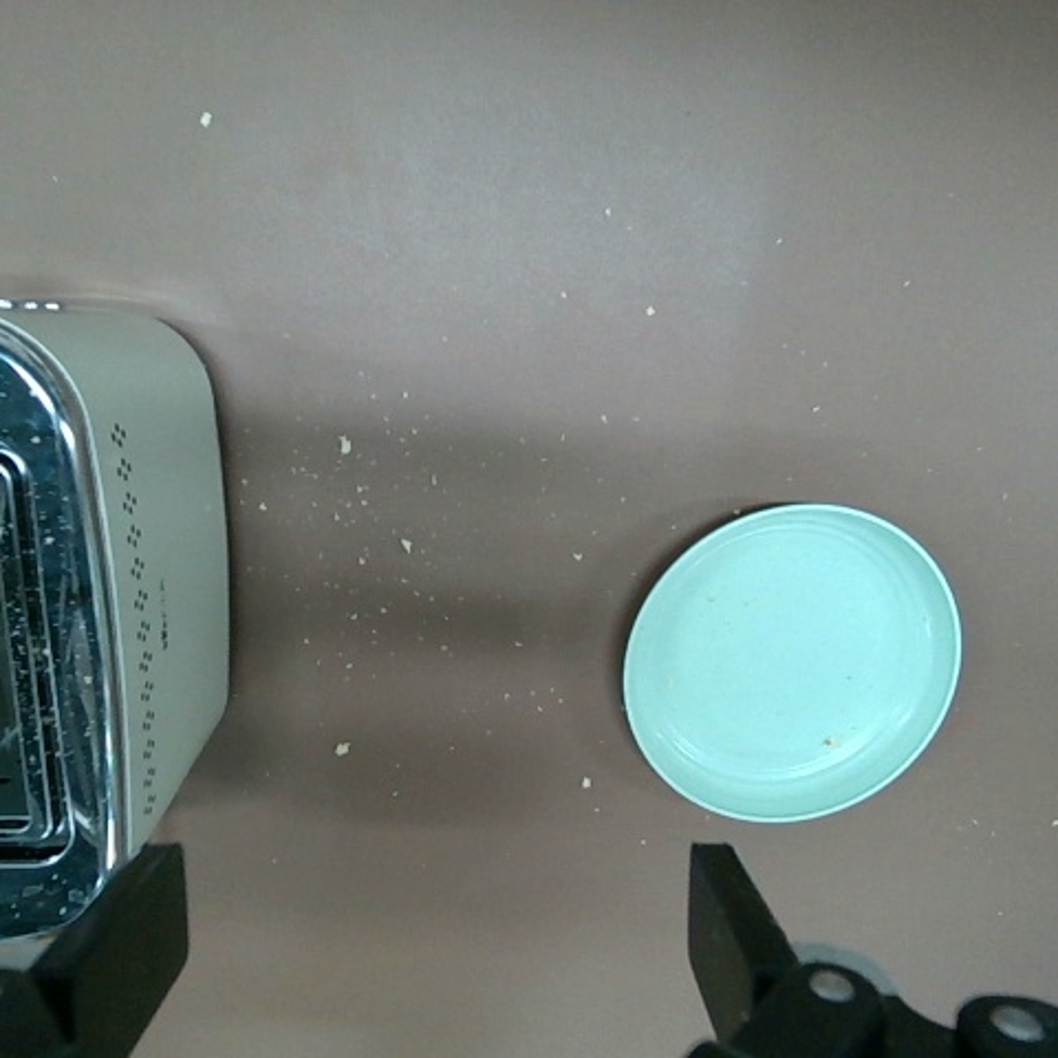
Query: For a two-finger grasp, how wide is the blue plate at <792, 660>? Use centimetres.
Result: 20.1 cm
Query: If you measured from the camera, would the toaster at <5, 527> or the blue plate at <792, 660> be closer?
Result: the toaster
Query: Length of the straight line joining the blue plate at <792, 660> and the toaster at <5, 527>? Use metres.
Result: 0.418 m
